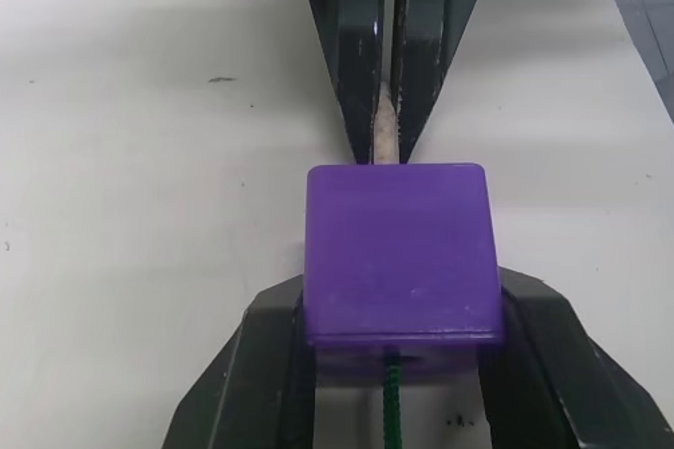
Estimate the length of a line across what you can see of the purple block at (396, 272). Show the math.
True span ≈ 2.9 cm
Endpoints: (304, 272), (499, 272)
Apparent span = 499 − 304 = 195 px
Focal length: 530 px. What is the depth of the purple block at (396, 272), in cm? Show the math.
Depth = focal length × true span / apparent span = 530 × 2.9 / 195 = 7.9 cm
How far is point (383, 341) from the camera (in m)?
0.072
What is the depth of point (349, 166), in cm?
8.6
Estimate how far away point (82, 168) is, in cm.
12.2
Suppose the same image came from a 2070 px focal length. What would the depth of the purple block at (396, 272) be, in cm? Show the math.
Depth = focal length × true span / apparent span = 2070 × 2.9 / 195 = 30.8 cm
